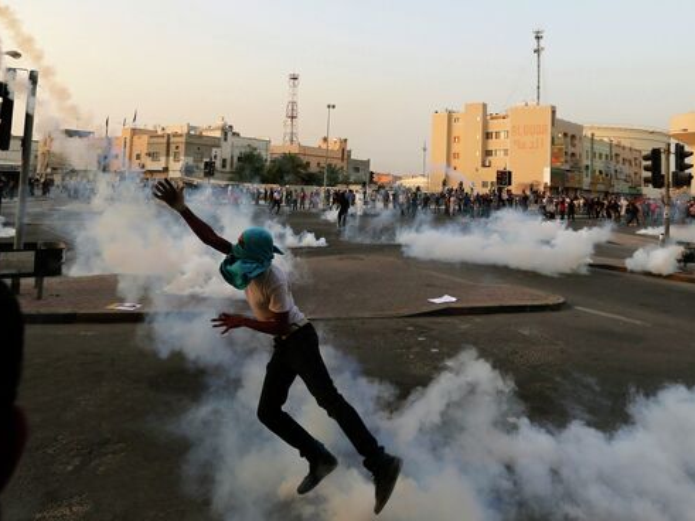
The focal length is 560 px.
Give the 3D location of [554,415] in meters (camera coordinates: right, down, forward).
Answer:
(1.65, 1.24, 4.53)

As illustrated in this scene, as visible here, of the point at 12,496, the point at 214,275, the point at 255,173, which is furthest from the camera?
the point at 255,173

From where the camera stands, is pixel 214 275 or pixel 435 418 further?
pixel 214 275

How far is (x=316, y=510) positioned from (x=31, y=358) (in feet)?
13.0

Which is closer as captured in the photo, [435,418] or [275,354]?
[275,354]

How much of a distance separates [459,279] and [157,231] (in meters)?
6.38

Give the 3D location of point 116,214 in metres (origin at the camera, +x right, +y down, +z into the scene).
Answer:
(-5.27, -1.05, 12.64)

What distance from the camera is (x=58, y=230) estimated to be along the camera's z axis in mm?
18636

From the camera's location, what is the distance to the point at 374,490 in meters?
3.15

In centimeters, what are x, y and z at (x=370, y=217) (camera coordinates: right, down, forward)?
(132, -253, 3286)

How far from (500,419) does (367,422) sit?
1.05 metres

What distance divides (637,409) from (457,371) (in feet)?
5.11

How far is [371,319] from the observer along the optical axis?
809 centimetres

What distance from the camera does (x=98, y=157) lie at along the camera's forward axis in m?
15.9

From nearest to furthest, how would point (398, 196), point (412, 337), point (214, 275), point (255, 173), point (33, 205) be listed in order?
point (412, 337)
point (214, 275)
point (33, 205)
point (398, 196)
point (255, 173)

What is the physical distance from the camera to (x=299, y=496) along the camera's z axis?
3.16m

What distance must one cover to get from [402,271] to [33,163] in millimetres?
55264

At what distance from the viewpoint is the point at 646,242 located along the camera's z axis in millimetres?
22973

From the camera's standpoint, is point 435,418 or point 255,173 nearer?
point 435,418

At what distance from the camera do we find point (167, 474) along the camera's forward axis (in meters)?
3.39

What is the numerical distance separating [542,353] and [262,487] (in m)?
4.29

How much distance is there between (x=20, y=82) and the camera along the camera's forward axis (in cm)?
1092

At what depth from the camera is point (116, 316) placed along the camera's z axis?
7.37 meters
